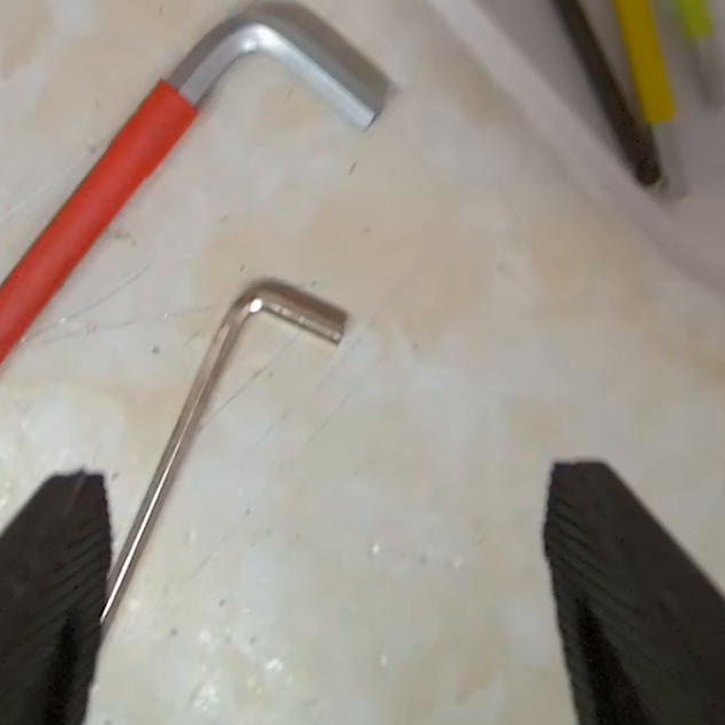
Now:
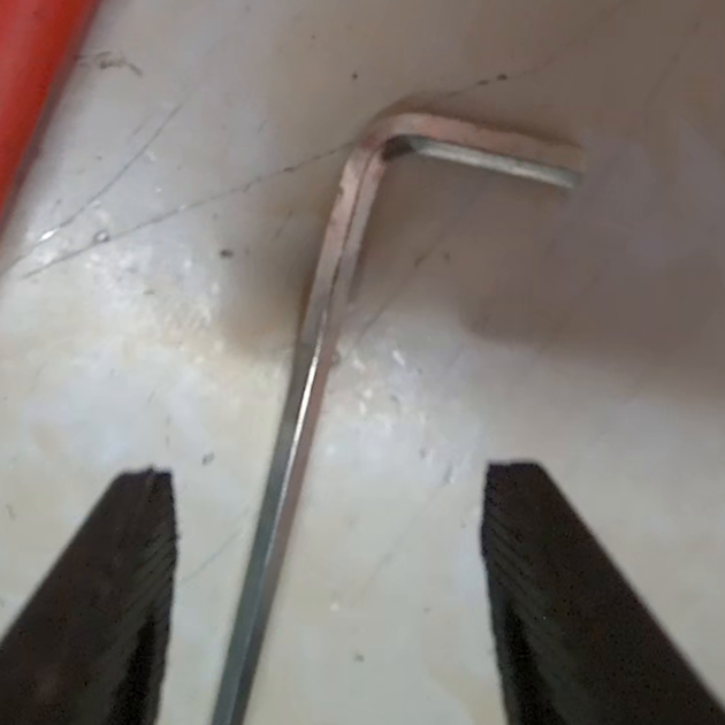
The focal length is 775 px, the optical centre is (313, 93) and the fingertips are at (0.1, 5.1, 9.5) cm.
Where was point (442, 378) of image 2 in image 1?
[256, 445]
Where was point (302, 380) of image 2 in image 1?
[180, 432]
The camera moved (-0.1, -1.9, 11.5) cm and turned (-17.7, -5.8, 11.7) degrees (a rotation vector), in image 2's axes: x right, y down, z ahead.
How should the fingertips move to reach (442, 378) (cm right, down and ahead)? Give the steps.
Match in image 1: (256, 445)
Lens distortion: small, but non-square pixels can throw off triangulation
Depth by eye ≈ 11.8 cm
Right of the camera ≈ 2.0 cm
Down from the camera ≈ 4.0 cm
From the fingertips = (right, down, depth) - fingertips = (2.0, 4.0, 11.8) - (0.1, 5.1, 9.5) = (1.9, -1.1, 2.3) cm
Is that point where the fingertips would close? no
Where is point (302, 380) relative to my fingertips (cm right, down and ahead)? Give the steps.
Match in image 1: (180, 432)
Lens distortion: small
With the camera's turn undone = (180, 432) rotated by (17.7, 5.8, -11.7) degrees = (309, 183)
Parallax in y = 183 - 380 = -197 px
Pixels from centre = 183 - 93 = 90 px
Depth = (focal length · move down - pixels from centre · move ahead) / parallax = (775 · (-1.9) - 90 · 11.5) / (-197) = (-1472.5 - 1035) / (-197) = -2507.5 / (-197) = 12.7 cm
Right of the camera ≈ -0.2 cm
Down from the camera ≈ 4.4 cm
From the fingertips = (right, down, depth) - fingertips = (-0.2, 4.4, 12.7) - (0.1, 5.1, 9.5) = (-0.3, -0.7, 3.2) cm
Is that point where the fingertips would close? no
